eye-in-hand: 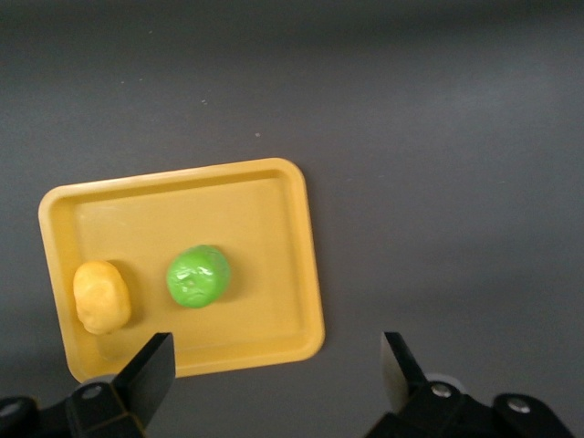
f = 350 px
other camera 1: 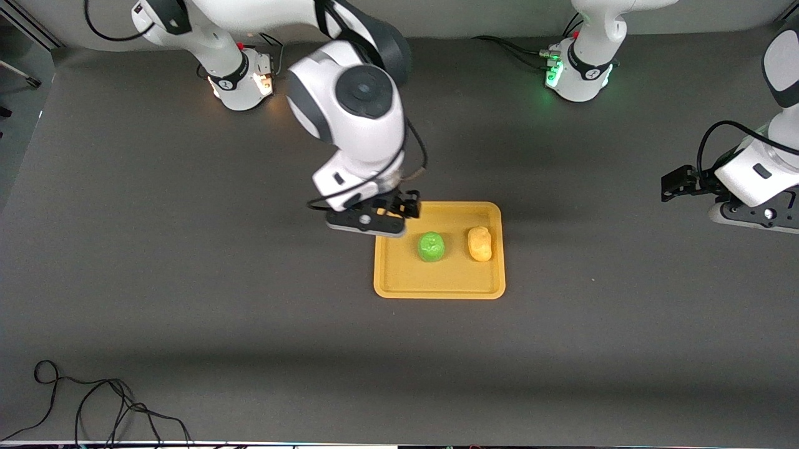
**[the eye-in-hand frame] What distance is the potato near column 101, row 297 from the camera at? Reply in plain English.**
It's 0.407 m away.

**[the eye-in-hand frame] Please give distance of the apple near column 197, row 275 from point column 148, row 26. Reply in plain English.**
0.317 m or so.

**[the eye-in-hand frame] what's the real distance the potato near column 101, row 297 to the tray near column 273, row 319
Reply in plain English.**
approx 0.212 m

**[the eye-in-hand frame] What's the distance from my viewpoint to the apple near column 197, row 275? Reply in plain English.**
Close to 0.404 m.

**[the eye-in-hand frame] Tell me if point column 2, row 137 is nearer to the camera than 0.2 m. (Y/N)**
N

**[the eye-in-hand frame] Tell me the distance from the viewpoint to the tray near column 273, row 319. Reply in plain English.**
Maybe 0.476 m.

